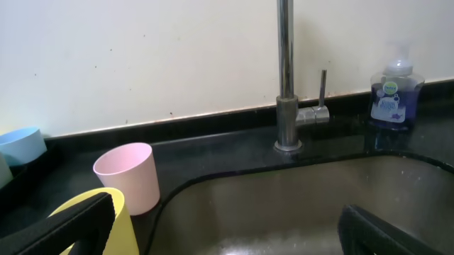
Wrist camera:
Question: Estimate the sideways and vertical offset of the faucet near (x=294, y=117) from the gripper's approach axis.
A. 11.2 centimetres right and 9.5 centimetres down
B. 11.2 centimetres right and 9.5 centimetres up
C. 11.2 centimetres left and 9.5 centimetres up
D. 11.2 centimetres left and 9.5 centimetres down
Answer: A

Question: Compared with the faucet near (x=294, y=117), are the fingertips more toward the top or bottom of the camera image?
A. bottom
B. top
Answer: A

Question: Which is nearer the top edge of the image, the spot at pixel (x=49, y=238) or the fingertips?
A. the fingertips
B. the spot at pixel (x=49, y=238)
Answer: A

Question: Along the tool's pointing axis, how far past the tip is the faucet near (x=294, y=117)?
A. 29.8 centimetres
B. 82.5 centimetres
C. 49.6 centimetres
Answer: A

